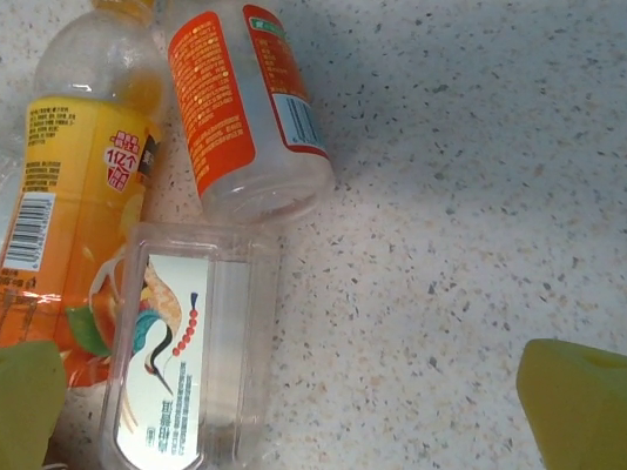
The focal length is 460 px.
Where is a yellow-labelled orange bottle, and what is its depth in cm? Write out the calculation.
Position in the image: (96, 112)
Endpoints: (25, 159), (144, 186)
Span in the image = sqrt((144 - 25)^2 + (186 - 159)^2) = 122 px
Actual span ≈ 5.2 cm
Distance from the camera = focal length * actual span / span in the image = 460 * 5.2 / 122 = 19.6 cm
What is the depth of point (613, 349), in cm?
18.5
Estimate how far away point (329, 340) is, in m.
0.213
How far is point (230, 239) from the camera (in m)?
0.177
